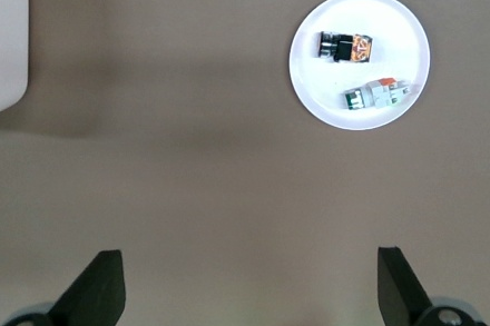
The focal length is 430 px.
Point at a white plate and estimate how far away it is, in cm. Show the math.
Pixel: (373, 15)
Opposite edges: (290, 60), (429, 60)
Size in the image = 429 − 290 = 139 px
Actual size ≈ 18.5 cm
Depth = focal length × actual size / size in the image = 430 × 18.5 / 139 = 57.2 cm
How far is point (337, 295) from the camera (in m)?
0.673
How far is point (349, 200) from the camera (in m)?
0.635
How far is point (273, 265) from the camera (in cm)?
66.4
